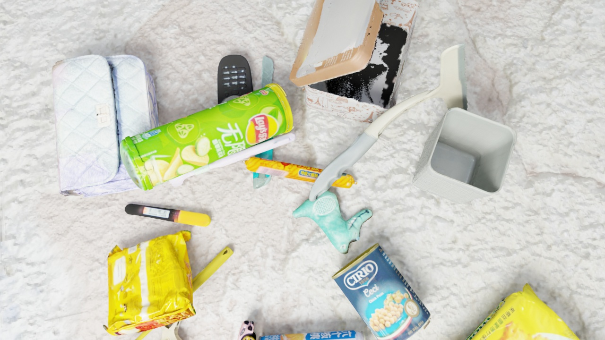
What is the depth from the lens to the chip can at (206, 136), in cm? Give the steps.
Edges: (125, 169), (290, 107)
Actual size parallel to the image plane ~ 22.9 cm
Size in the image = sqrt((290 - 125)**2 + (169 - 107)**2) = 176 px
Focal length ~ 430 px
Depth = focal length * actual size / size in the image = 430 * 22.9 / 176 = 55.9 cm
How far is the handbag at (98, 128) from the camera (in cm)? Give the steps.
Edges: (98, 55), (98, 194)
Actual size parallel to the image plane ~ 19.6 cm
Size in the image = 194 - 55 = 139 px
Depth = focal length * actual size / size in the image = 430 * 19.6 / 139 = 60.6 cm
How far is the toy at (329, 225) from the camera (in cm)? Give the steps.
Edges: (306, 200), (358, 240)
Actual size parallel to the image plane ~ 9.0 cm
Size in the image = sqrt((358 - 306)**2 + (240 - 200)**2) = 66 px
Depth = focal length * actual size / size in the image = 430 * 9.0 / 66 = 58.6 cm
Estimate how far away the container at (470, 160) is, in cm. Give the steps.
Edges: (482, 116), (449, 200)
Actual size parallel to the image plane ~ 11.9 cm
Size in the image = sqrt((482 - 449)**2 + (200 - 116)**2) = 90 px
Depth = focal length * actual size / size in the image = 430 * 11.9 / 90 = 56.9 cm
